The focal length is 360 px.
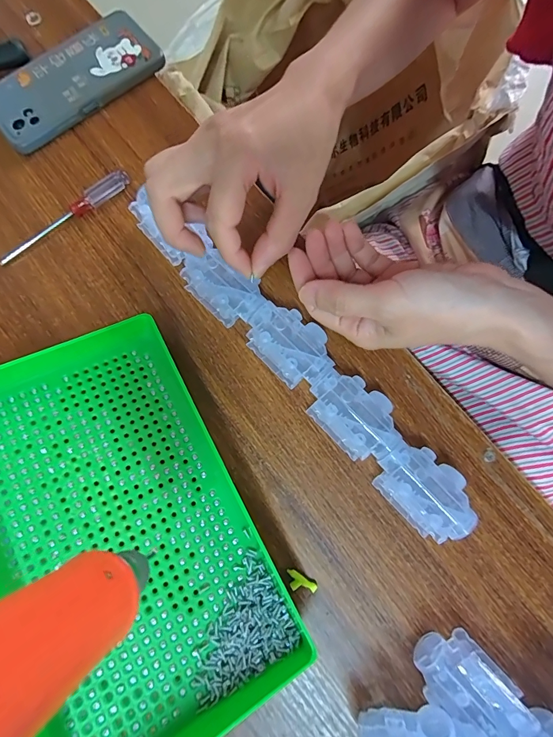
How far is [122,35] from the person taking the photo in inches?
13.20

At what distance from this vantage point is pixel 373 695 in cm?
23.4

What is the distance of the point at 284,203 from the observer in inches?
8.76

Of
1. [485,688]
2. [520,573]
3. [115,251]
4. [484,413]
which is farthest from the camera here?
[484,413]

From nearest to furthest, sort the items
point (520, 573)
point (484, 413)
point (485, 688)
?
1. point (485, 688)
2. point (520, 573)
3. point (484, 413)

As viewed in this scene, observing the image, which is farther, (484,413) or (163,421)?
(484,413)

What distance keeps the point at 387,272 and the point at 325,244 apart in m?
0.050

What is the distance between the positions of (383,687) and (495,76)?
0.583 metres

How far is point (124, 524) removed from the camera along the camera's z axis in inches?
9.11

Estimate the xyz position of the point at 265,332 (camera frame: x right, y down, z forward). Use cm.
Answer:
(-0.8, -2.6, 25.8)

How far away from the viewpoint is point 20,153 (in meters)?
0.323

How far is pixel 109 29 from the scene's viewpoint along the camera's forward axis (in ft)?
1.103

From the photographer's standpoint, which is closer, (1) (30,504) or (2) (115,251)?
(1) (30,504)

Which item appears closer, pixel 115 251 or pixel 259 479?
pixel 259 479

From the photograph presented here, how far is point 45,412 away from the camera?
0.803ft

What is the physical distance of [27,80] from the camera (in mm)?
329

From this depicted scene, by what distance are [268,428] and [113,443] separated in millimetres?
110

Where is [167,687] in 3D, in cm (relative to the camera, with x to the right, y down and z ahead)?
(-6.4, 18.7, 20.9)

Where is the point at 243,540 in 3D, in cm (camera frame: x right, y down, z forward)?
(-2.3, 11.7, 24.3)

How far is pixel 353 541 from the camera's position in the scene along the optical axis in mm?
253

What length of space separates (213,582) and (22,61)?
48.5 centimetres

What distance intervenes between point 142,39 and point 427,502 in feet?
1.539

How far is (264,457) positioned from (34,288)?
23.8 centimetres
